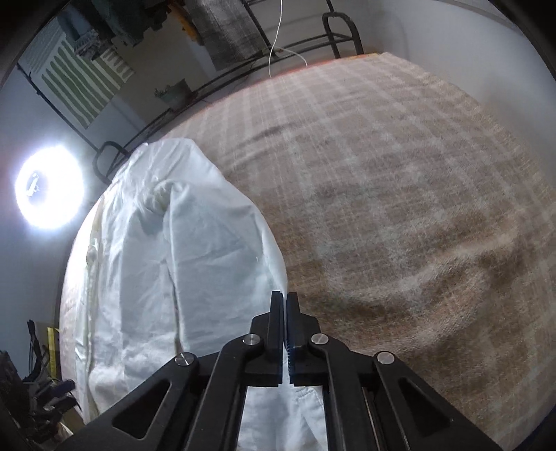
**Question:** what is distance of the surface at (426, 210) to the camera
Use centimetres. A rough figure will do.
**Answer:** Roughly 13 cm

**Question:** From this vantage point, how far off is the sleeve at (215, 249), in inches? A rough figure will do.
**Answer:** Roughly 6 in

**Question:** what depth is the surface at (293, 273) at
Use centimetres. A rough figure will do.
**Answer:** Roughly 15 cm

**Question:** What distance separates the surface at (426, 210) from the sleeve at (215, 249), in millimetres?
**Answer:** Roughly 165 mm

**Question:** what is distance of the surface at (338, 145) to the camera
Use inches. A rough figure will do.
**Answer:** Roughly 8 in

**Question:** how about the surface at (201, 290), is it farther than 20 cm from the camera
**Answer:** No

